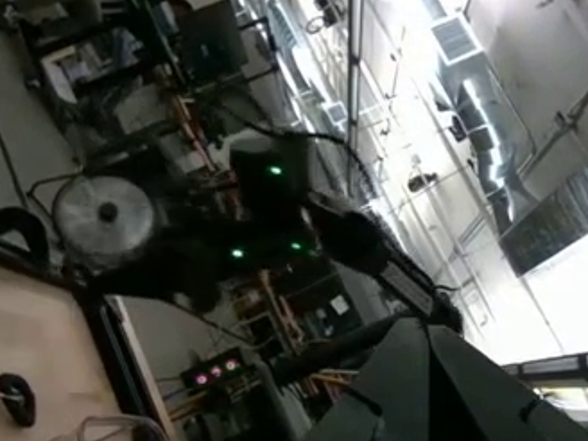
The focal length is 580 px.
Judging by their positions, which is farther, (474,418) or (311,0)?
(311,0)

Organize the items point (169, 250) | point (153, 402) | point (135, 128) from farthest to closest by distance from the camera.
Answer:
point (135, 128) > point (153, 402) > point (169, 250)

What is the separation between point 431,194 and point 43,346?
166.79 inches

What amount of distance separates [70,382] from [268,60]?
4294 mm

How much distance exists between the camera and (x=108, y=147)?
3.765 meters

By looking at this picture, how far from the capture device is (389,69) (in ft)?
15.024

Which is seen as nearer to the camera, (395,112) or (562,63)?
(562,63)

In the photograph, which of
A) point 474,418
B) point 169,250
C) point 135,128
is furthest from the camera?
point 135,128

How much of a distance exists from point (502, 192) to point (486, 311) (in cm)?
129.1

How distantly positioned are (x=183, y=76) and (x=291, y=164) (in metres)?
3.311

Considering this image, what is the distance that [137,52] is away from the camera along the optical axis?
3.831m

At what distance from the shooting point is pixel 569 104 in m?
3.111

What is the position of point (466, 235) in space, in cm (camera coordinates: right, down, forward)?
(137.5, 11.8, 446.6)

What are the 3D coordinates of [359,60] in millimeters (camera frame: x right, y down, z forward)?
(540, -1289, 4698)

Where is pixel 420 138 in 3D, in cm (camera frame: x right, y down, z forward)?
(101.7, -65.2, 457.9)

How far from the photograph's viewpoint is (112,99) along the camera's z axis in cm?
385.7

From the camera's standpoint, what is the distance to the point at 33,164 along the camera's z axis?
312.2cm

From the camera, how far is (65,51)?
3798mm

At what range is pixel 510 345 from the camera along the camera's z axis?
4319 mm

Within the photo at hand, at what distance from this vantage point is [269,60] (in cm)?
471.6

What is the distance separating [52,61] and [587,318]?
144.09 inches

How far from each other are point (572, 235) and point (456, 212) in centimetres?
152.9
